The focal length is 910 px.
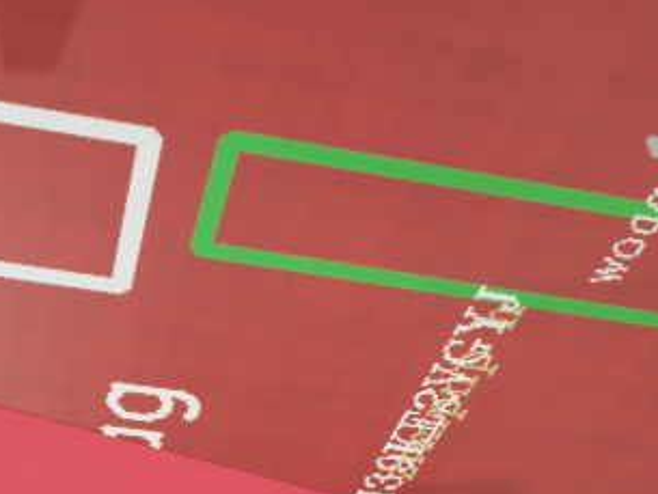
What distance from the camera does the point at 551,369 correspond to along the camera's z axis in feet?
0.530

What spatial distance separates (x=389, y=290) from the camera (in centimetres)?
14.5

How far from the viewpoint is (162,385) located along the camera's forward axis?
0.156 m

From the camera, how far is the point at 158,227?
13.1 cm

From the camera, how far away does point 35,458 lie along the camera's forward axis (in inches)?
6.60

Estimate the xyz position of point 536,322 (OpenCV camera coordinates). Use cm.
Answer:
(3.3, 1.2, 15.3)

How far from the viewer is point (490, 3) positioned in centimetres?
11.3

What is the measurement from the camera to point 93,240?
13.2 cm

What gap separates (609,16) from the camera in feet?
0.379

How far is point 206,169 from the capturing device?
12.5 cm

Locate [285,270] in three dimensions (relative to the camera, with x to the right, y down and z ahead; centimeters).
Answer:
(-0.7, 0.4, 14.0)
